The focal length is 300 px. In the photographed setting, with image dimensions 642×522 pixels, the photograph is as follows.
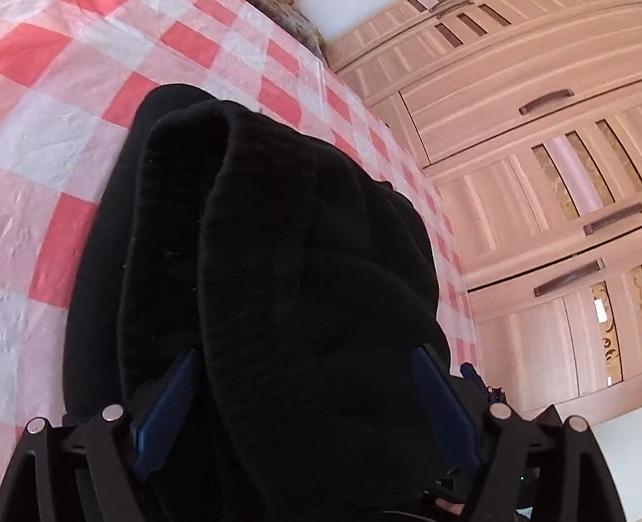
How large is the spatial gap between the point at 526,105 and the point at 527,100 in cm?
2.0

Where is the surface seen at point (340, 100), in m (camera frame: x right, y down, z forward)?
(0.032, -0.253, 0.433)

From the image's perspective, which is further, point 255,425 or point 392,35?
point 392,35

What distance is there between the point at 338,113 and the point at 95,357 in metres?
0.415

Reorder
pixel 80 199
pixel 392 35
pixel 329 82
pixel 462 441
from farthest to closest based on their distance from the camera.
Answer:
pixel 392 35, pixel 329 82, pixel 80 199, pixel 462 441

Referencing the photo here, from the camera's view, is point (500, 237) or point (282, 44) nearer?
point (282, 44)

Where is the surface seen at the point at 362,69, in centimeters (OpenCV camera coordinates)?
(20.1, -87.8, 119.4)

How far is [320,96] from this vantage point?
380mm

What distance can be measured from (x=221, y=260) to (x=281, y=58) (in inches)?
13.89

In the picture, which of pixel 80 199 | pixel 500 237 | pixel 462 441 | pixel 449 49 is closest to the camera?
pixel 462 441

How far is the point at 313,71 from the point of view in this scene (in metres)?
0.393

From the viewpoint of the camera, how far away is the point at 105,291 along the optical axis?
0.336 feet

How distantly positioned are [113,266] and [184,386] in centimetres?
6.2

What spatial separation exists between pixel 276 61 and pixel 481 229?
64.5 centimetres

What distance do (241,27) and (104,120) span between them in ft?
0.842

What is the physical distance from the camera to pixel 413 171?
2.069ft

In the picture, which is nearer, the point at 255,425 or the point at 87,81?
the point at 255,425

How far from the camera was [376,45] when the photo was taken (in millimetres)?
1184

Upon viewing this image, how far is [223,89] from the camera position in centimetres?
22.8

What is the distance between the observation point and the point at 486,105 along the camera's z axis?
30.45 inches

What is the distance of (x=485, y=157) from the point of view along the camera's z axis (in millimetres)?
752

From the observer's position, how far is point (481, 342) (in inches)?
25.59

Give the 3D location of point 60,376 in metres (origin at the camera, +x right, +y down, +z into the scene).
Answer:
(-0.112, 0.049, 0.088)
